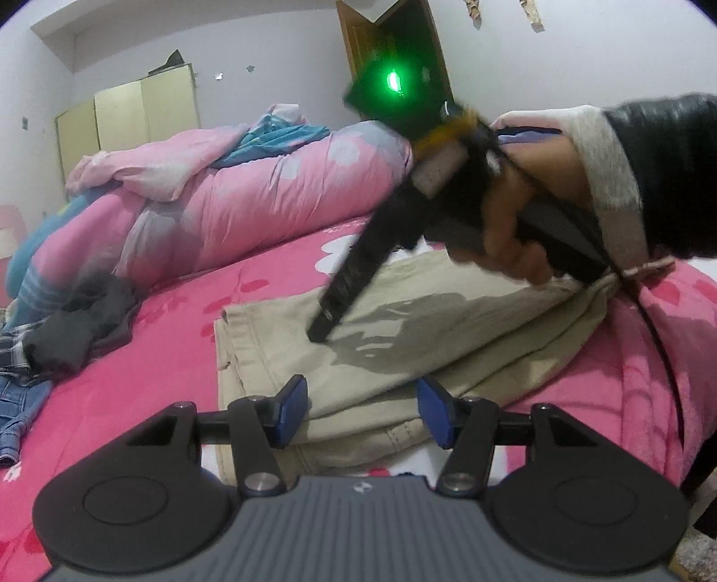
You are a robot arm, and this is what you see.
Depth of the door seen at (399, 45) from the viewer?
(A) 1.17 meters (B) 2.15 meters
(B)
The pink flowered bed sheet seen at (148, 381) nearer to the lens than the wardrobe seen at (135, 117)?
(A) No (B) Yes
(B)
I want to know how far the rolled pink quilt seen at (251, 202) is from the camera.
(A) 0.44 meters (B) 1.41 meters (C) 0.96 meters (D) 0.65 meters
(D)
Could you figure out which of the surface at (546, 388) and the surface at (314, 209) is farther away?
(A) the surface at (314, 209) (B) the surface at (546, 388)
(A)
Next: the surface at (163, 268) or the surface at (163, 105), which is closer to the camera?
(A) the surface at (163, 268) (B) the surface at (163, 105)
(A)
Okay, how far behind the surface at (256, 450) does the surface at (263, 182) sit?
(A) 0.60 meters (B) 1.30 meters
(A)
